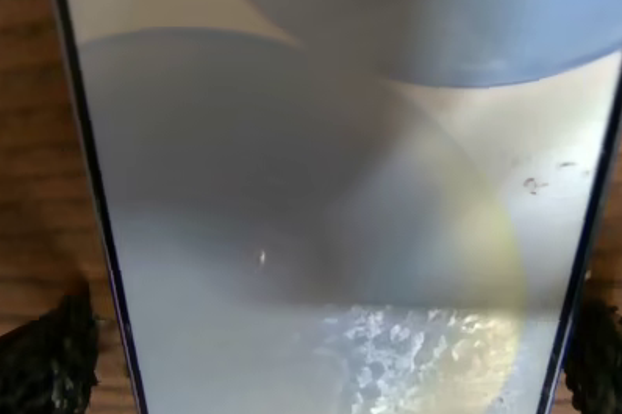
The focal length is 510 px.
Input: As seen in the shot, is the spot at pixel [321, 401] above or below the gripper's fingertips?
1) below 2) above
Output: 1
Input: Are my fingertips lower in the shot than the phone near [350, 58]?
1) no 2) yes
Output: 2
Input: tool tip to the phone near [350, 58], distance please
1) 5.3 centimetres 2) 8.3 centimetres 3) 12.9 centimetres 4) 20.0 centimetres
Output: 1
